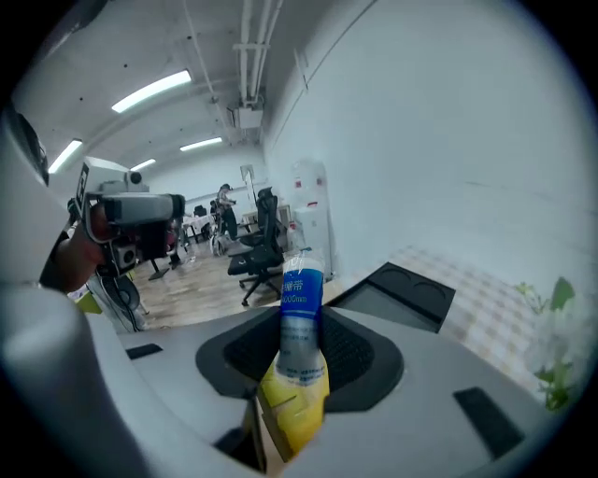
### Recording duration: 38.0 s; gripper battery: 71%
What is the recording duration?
38.0 s

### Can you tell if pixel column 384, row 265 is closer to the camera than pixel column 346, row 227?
yes

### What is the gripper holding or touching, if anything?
A blue, clear and yellow package

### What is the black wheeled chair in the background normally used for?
It is normally used for sitting on, such as at a desk.

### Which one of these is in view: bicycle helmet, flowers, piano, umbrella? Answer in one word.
Flowers

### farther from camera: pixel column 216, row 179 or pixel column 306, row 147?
pixel column 216, row 179

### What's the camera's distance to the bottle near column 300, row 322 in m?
0.10

